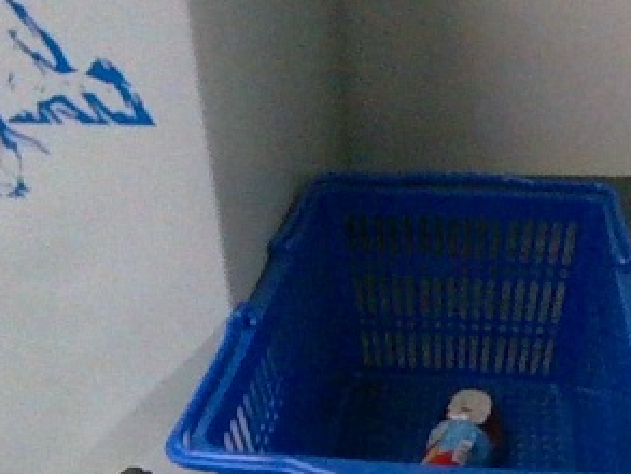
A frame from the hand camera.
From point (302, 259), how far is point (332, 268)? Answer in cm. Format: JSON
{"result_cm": 9.0}
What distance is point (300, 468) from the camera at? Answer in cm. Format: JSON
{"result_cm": 58.4}
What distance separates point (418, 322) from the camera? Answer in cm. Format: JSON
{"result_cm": 92.3}
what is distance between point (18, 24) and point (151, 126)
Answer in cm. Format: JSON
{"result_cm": 10.5}
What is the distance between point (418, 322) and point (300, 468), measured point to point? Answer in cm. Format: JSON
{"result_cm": 36.7}
